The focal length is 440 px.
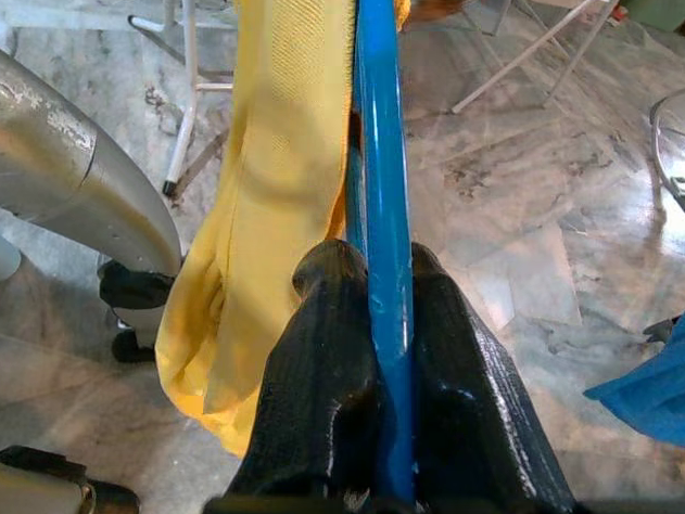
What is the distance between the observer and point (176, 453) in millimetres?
758

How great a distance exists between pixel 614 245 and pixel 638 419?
0.618 meters

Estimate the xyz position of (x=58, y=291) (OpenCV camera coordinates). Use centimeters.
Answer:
(-54.4, 6.5, 83.6)

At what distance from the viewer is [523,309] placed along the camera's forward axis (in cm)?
108.9

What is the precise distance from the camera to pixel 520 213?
4.080 ft

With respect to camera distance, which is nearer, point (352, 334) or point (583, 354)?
point (352, 334)

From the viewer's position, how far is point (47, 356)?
783 mm

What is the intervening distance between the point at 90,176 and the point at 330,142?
31.5 centimetres

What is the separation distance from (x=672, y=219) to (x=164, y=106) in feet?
5.131

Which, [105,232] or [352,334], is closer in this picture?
[352,334]

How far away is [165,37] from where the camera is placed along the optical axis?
3.950 feet

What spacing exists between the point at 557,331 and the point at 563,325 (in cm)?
2.9

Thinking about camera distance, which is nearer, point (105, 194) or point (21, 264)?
point (105, 194)

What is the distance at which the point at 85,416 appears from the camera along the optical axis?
74.9 cm

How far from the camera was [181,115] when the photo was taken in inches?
43.07

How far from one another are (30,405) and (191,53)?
728 millimetres

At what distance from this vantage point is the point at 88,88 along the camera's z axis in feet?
3.489

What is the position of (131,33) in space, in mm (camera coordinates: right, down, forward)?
(-576, -613, 1187)

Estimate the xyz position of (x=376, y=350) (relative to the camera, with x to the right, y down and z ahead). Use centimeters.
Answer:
(0.5, 1.4, 6.6)

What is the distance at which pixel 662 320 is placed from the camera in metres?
1.190

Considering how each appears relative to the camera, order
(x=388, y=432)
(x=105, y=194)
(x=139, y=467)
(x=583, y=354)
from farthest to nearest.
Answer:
1. (x=583, y=354)
2. (x=139, y=467)
3. (x=105, y=194)
4. (x=388, y=432)

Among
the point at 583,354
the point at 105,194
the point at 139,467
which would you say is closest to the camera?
the point at 105,194
